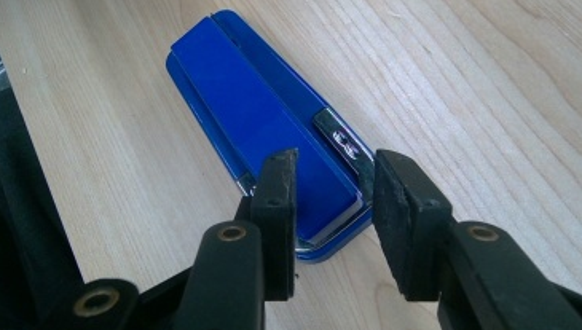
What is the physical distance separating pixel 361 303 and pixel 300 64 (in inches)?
4.66

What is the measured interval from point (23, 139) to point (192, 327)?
262 millimetres

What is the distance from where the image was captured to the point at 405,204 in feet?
0.252

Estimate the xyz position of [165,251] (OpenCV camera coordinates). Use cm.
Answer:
(-6.3, 4.3, 17.7)

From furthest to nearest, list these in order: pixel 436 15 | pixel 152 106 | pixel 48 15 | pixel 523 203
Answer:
1. pixel 48 15
2. pixel 152 106
3. pixel 436 15
4. pixel 523 203

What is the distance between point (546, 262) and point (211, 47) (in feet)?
0.570

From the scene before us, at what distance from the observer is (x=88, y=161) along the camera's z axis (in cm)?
20.2

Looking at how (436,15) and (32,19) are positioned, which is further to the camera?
(32,19)

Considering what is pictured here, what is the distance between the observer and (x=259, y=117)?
153mm

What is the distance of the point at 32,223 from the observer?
0.799ft

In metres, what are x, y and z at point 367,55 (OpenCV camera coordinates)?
(0.038, -0.055, 0.170)

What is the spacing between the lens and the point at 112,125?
0.666 ft

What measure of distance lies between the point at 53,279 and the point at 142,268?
114 millimetres

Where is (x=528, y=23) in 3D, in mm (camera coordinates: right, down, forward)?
(110, -66, 153)

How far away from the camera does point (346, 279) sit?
0.150 m

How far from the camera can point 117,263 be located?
0.599 feet

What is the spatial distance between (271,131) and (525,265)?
0.353ft

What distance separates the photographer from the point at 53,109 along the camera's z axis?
0.218m

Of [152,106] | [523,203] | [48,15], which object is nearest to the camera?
[523,203]

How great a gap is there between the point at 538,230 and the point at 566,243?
11mm

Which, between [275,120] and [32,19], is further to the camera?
[32,19]

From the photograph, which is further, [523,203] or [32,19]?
[32,19]

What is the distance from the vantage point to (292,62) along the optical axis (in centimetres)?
18.0
